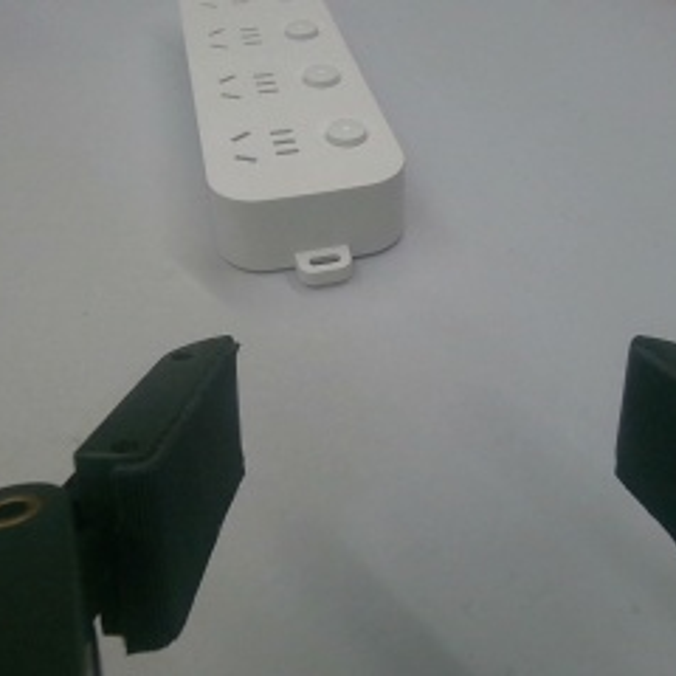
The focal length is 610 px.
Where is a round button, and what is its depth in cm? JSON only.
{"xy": [345, 133], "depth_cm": 21.4}
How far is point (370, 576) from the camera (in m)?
0.150
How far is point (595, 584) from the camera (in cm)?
15.1
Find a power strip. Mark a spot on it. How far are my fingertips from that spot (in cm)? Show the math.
Where the fingertips would meet: at (410, 373), depth ≈ 11.2 cm
Power strip: at (302, 156), depth ≈ 20.7 cm
Ahead = object depth - fingertip depth = 20.7 - 11.2 = 9.5 cm
Right of the fingertips ≈ -2.9 cm
Down from the fingertips ≈ -6.8 cm
Distance = sqrt(ahead^2 + right^2 + down^2) = sqrt(9.5^2 + (-2.9)^2 + (-6.8)^2) = 12.0 cm
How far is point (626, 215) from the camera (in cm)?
24.4
